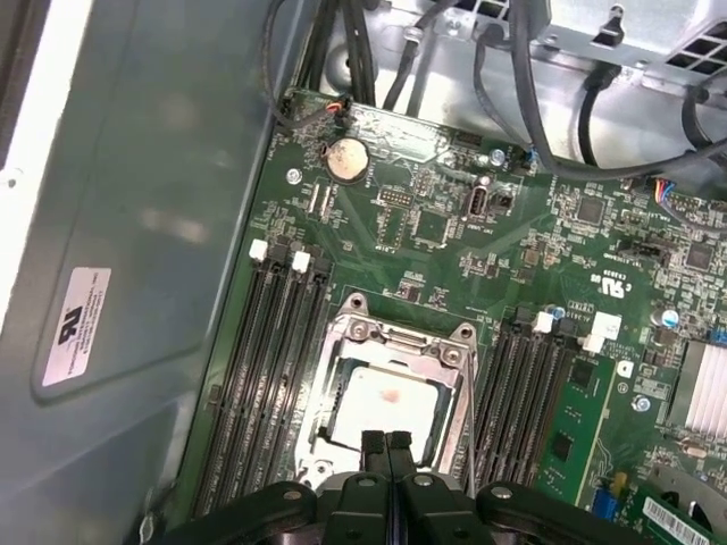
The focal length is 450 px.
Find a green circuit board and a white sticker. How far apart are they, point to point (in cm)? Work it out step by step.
Green circuit board: pixel (435, 267), depth ≈ 22.3 cm
White sticker: pixel (69, 354), depth ≈ 11.4 cm
Difference in the image plane ≈ 11.4 cm
Depth difference = 22.3 - 11.4 = 10.9 cm
Total distance = √(difference in the image plane² + depth difference²) = √(11.4² + 10.9²) = 15.8 cm
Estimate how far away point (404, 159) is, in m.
0.22
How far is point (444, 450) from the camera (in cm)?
21.9
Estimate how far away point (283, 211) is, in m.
0.22
